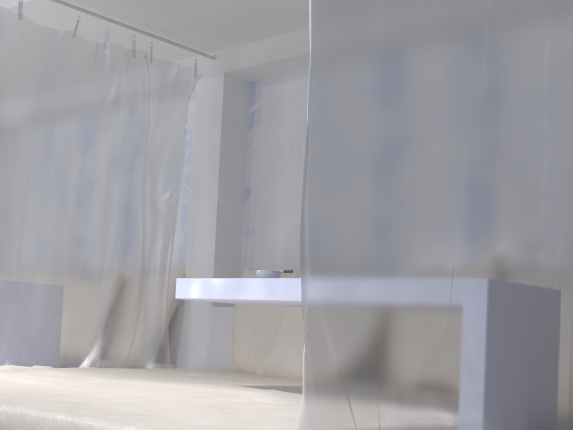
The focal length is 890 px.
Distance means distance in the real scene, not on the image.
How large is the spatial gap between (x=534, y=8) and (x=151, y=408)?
4.29ft

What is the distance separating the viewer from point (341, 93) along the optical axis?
1.62 meters

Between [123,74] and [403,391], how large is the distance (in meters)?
2.67

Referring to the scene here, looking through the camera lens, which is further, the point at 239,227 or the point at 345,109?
the point at 239,227

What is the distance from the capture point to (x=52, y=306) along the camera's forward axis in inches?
146

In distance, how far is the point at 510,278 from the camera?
210 cm

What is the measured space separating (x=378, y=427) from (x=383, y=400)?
0.29 ft

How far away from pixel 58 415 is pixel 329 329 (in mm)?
671

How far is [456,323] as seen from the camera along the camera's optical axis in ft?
6.24

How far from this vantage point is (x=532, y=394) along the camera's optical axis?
7.11 ft

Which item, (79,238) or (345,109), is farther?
(79,238)

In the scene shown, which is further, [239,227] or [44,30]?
[239,227]

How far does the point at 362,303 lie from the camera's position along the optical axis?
5.37 ft

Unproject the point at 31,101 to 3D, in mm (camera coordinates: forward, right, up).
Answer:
(3742, -1084, 484)

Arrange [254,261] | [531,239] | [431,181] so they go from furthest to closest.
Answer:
[254,261]
[531,239]
[431,181]

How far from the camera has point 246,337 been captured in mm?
4008

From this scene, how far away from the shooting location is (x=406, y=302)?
171cm

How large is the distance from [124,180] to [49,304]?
0.69 m

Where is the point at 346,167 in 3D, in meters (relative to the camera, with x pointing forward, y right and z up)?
(1.63, 0.11, 0.08)

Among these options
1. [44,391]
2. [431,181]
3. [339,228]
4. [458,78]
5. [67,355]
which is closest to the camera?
[339,228]

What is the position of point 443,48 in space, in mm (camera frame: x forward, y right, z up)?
(1902, 323, 343)

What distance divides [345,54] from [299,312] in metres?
2.27

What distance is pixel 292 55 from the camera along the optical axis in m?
4.24
